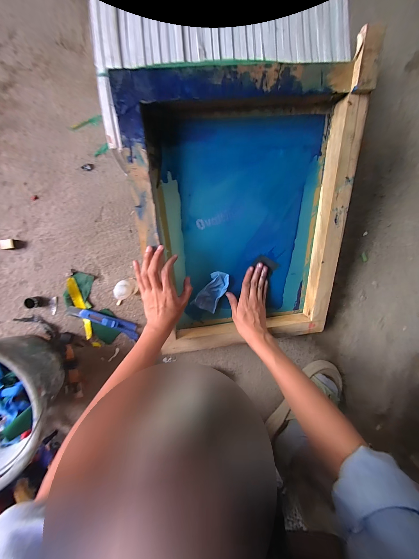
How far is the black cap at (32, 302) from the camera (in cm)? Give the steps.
Opposite edges: (23, 302), (39, 302)
Real size parallel to the image plane ≈ 3.3 cm
Apparent size = 39 - 23 = 16 px
Focal length ≈ 200 px
Distance from the camera = focal length × real size / apparent size = 200 × 3.3 / 16 = 41.2 cm
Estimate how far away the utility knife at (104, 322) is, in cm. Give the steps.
Opposite edges: (69, 306), (140, 335)
Real size parallel to the image plane ≈ 16.9 cm
Apparent size = √((140 - 69)² + (335 - 306)²) = 77 px
Distance from the camera = focal length × real size / apparent size = 200 × 16.9 / 77 = 43.9 cm
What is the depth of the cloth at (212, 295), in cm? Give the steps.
Opposite edges: (223, 272), (201, 310)
Real size parallel to the image plane ≈ 9.3 cm
Apparent size = √((223 - 201)² + (310 - 272)²) = 44 px
Distance from the camera = focal length × real size / apparent size = 200 × 9.3 / 44 = 42.3 cm
